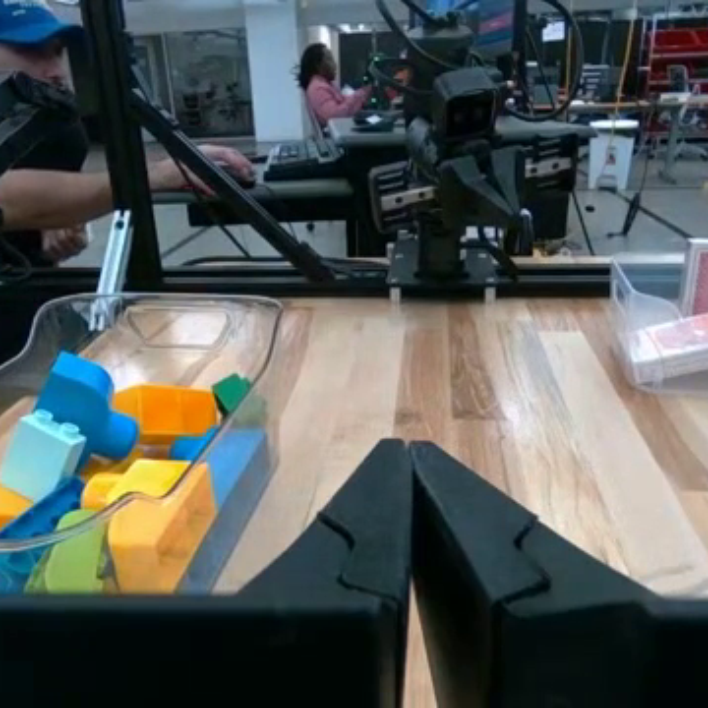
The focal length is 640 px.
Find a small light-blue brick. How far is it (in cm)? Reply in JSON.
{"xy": [48, 443], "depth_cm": 32.4}
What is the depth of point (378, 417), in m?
0.491
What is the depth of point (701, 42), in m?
4.447
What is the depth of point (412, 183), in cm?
55.1
